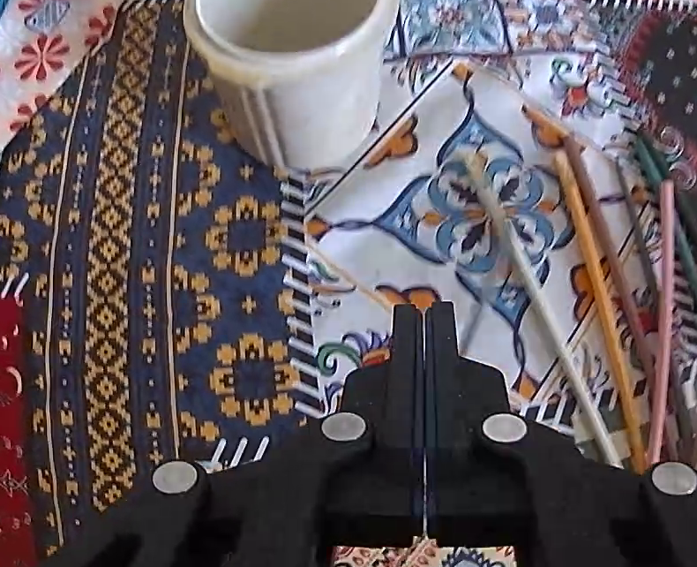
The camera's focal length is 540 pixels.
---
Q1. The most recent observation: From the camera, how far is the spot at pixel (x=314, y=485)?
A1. about 0.07 m

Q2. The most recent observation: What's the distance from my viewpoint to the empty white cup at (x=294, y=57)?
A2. about 0.19 m

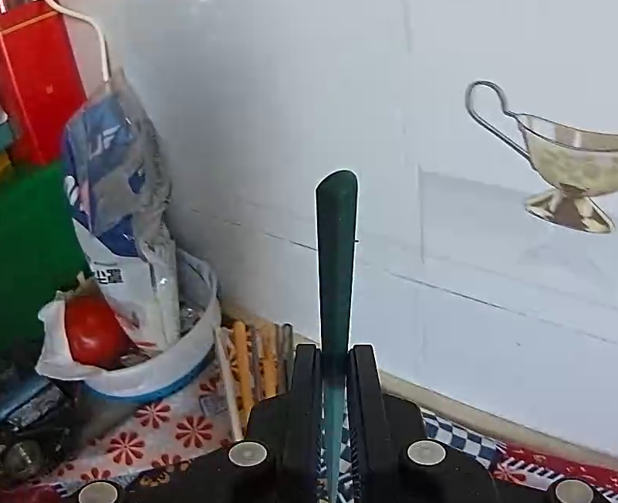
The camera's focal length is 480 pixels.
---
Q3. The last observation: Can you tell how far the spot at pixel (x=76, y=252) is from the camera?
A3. about 0.54 m

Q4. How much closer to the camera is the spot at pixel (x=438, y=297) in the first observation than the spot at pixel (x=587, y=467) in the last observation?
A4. 0.05 m

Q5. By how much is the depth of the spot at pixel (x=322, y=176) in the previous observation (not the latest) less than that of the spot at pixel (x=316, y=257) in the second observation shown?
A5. 0.13 m

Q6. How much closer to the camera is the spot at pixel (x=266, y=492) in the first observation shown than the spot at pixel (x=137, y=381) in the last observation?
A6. 0.35 m

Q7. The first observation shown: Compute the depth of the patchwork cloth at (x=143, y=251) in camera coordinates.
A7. about 0.27 m

